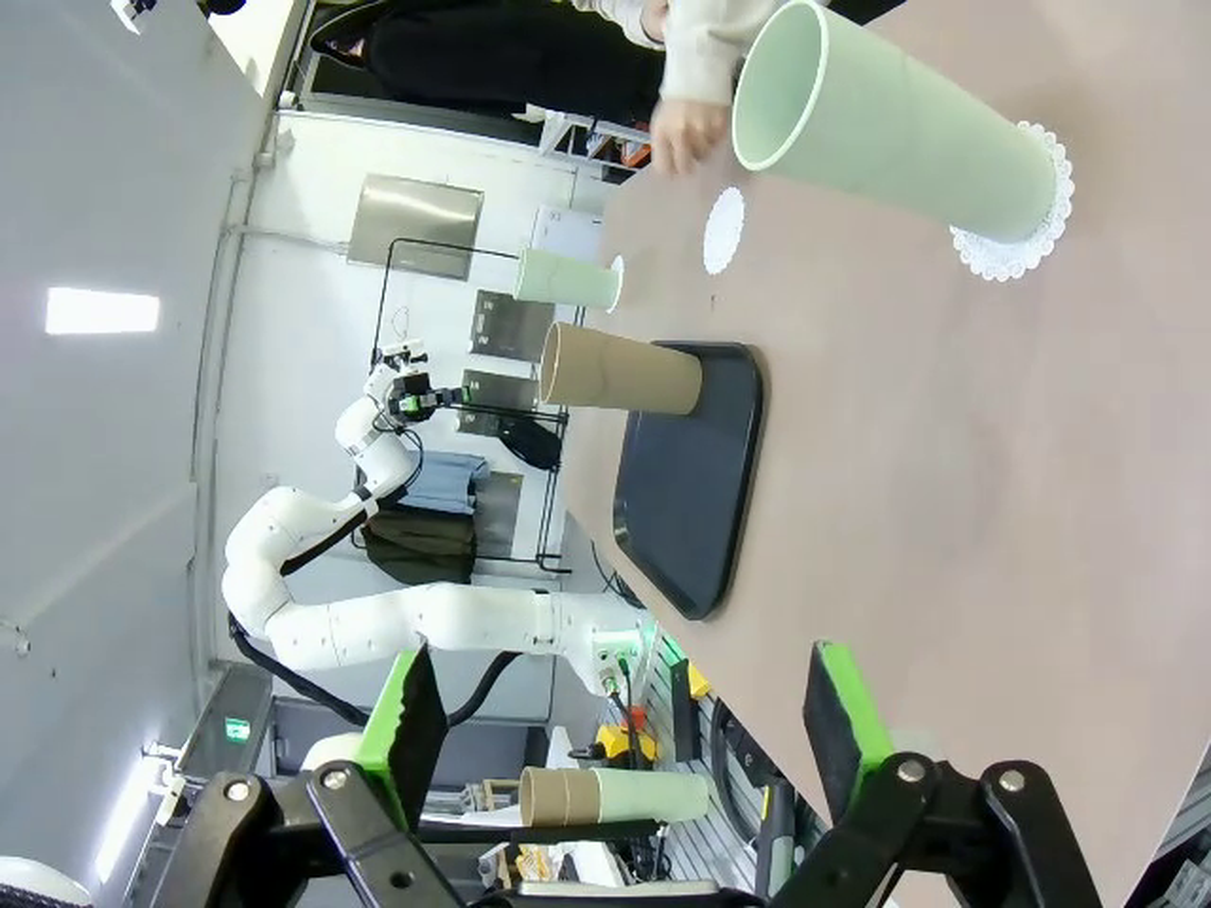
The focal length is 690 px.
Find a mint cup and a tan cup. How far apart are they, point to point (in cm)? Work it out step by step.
Mint cup: at (839, 112), depth ~ 24.0 cm
Tan cup: at (591, 367), depth ~ 66.2 cm
Gap across the image ~ 12.2 cm
Depth gap = 66.2 - 24.0 = 42.2 cm
Total distance = sqrt(gap across the image**2 + depth gap**2) = sqrt(12.2**2 + 42.2**2) = 43.9 cm
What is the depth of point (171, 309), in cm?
299.9
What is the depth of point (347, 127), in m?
3.799
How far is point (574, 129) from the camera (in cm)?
344.4
